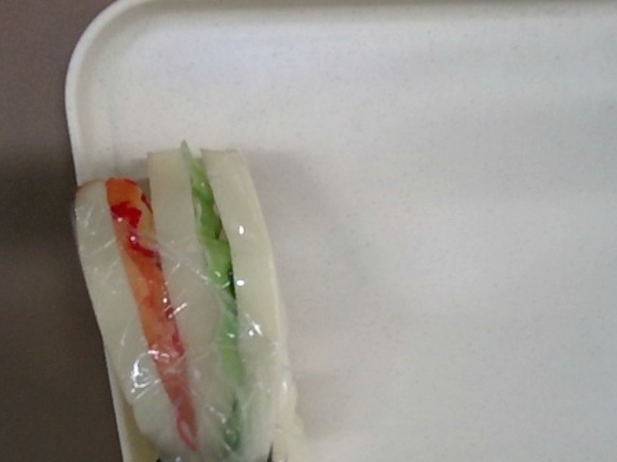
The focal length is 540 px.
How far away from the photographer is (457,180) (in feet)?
0.66

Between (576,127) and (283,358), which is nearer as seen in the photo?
(283,358)

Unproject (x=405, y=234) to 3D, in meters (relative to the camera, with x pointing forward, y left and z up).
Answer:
(0.201, -0.036, -0.002)

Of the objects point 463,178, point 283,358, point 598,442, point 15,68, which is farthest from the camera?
point 598,442

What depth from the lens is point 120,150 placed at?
0.578 feet

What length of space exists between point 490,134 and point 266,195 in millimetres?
85

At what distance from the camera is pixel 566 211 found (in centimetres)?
21.0

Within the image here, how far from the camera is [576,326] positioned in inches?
8.75

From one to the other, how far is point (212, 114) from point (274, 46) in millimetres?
30

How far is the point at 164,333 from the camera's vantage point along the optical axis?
0.417ft

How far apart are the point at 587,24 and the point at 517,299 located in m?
0.10

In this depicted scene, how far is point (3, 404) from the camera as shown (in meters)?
0.19

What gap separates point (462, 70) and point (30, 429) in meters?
0.21

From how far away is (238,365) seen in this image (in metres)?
0.13

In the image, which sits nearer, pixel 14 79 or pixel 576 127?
pixel 14 79

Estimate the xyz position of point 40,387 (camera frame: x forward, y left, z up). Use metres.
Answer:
(0.193, 0.100, -0.058)

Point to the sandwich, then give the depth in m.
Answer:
(189, 327), 0.128 m

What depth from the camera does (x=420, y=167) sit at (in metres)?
0.20
